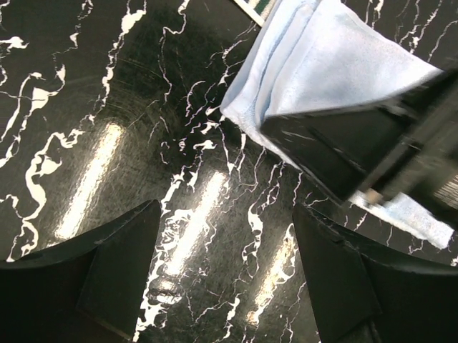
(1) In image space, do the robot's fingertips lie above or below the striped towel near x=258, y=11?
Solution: below
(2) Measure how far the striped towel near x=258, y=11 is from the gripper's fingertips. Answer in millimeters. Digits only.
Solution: 231
